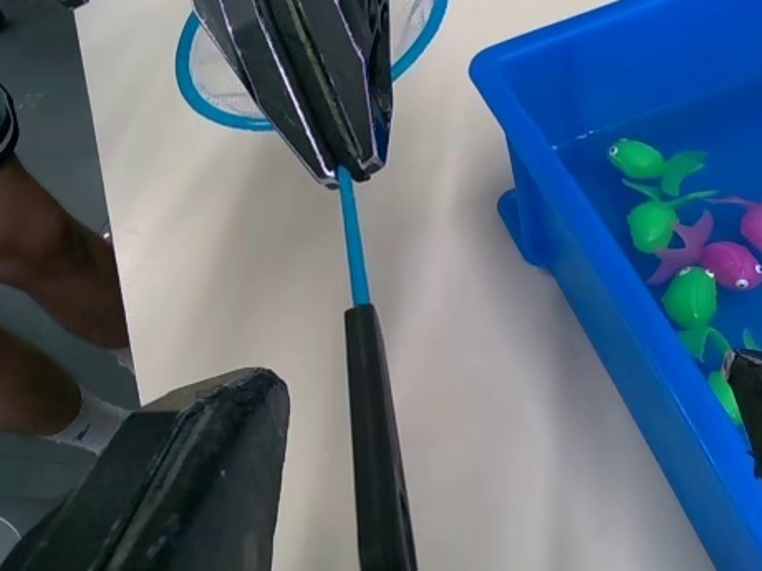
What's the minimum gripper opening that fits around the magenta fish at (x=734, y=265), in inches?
That'd be about 0.8 in.
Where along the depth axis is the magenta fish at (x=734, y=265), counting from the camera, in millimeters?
228 mm.
